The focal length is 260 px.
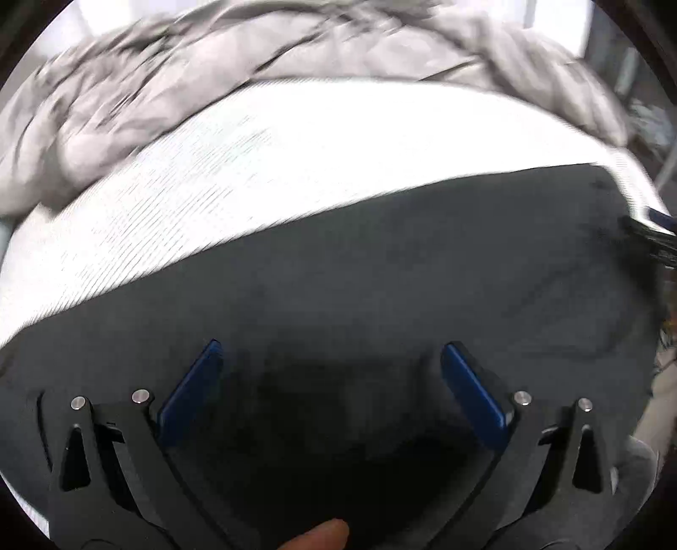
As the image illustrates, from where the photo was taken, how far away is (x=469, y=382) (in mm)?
81

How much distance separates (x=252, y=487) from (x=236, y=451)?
0.025 metres

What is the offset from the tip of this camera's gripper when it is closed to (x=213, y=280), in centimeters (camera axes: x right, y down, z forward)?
(-9.1, -2.7, 5.8)

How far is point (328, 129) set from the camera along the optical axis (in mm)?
341

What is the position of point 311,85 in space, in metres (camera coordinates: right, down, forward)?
(-0.041, -0.367, 0.419)

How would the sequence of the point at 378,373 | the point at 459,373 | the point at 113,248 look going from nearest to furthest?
1. the point at 459,373
2. the point at 378,373
3. the point at 113,248

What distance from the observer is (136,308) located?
174 mm

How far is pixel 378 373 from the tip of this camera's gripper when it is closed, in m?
0.039

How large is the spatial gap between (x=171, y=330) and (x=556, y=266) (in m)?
0.329

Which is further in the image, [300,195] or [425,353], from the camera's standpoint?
[300,195]

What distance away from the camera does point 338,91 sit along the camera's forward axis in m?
0.415

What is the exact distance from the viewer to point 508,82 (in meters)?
0.369

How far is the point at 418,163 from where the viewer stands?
0.299 metres

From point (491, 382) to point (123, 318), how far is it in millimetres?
253

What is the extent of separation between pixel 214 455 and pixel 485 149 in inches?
19.66

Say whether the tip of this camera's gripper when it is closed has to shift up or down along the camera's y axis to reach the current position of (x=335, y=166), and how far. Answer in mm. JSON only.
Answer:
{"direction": "up", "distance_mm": 156}

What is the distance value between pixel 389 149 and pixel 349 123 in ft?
0.295

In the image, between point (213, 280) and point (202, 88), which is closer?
point (213, 280)

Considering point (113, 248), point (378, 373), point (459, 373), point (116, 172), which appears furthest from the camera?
point (116, 172)

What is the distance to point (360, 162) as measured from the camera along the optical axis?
0.963ft

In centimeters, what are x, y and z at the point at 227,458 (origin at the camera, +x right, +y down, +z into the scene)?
(-6.2, 11.1, 11.6)

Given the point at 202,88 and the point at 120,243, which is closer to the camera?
the point at 120,243

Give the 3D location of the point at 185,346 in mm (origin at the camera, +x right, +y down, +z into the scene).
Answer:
(-103, 53, 157)

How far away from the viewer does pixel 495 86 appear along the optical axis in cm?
39.5

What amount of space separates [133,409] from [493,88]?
2.360 feet

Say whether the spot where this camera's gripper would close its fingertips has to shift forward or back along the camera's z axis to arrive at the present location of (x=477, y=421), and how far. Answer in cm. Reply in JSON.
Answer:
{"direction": "back", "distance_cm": 6.1}

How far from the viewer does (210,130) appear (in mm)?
355
